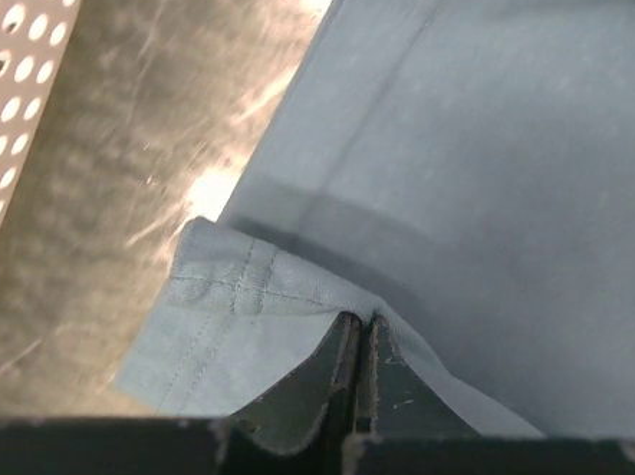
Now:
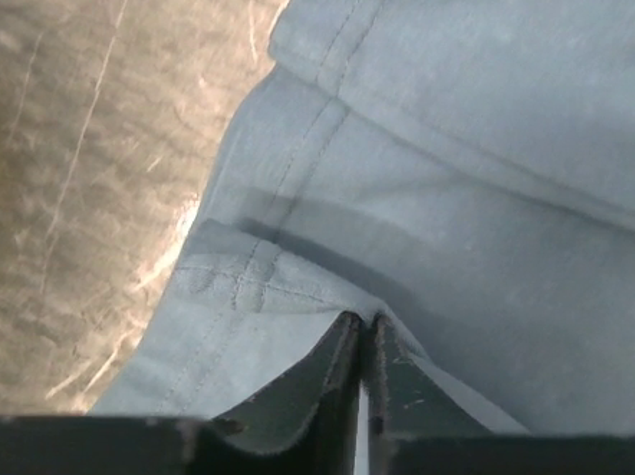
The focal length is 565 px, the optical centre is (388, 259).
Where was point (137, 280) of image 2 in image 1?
[241, 109]
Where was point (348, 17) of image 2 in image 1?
out of view
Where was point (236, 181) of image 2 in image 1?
out of view
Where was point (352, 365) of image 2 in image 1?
on the gripper
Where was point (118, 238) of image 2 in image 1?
[223, 61]
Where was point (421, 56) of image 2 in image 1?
out of view
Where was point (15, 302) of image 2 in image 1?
[96, 134]
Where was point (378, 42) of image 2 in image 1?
out of view
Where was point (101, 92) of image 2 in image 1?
out of view
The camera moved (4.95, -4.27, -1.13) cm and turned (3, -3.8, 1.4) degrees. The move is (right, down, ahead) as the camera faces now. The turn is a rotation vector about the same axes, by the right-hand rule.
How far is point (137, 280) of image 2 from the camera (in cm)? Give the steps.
In image 1: (241, 109)
Lens distortion: small
With the camera's turn undone = (241, 109) rotated by (-3, 3.8, -1.4) degrees = (279, 145)
Parallax in x = 279 - 137 = 142 px
Pixels from centre = 279 - 388 = -109 px
Depth = (focal length · move right - pixels from centre · move ahead) / parallax = (565 · 4.95 - (-109) · (-1.13)) / 142 = (2796.75 - 123.17) / 142 = 2673.58 / 142 = 18.8 cm
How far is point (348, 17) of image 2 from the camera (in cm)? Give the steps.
In image 1: out of view, so can't triangulate
Estimated depth ≈ 15.6 cm
